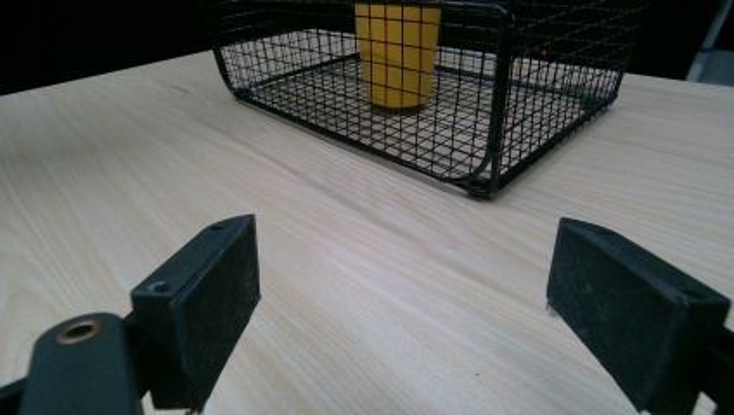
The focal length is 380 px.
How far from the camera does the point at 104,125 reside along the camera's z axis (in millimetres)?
369

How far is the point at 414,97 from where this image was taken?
34.0 centimetres

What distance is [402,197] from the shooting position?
0.24m

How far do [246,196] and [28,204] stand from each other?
15.1cm

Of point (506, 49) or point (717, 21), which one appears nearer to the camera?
point (506, 49)

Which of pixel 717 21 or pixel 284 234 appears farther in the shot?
pixel 717 21

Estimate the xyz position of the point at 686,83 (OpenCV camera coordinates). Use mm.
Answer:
(323, -125, 377)

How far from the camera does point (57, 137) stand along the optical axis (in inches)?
13.80

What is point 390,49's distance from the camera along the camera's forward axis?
31.7 cm

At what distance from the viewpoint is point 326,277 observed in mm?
184

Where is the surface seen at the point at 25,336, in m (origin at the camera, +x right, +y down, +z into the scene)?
(-0.150, 0.057, 0.164)

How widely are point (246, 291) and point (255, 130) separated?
27.3 cm

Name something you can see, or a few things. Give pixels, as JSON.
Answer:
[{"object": "basket", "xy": [485, 104]}]

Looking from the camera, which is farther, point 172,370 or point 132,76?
point 132,76

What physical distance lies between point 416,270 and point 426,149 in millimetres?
124

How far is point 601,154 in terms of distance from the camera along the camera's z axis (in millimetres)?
268

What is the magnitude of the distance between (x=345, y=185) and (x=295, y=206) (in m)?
0.04

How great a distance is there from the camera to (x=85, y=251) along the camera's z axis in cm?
21.0
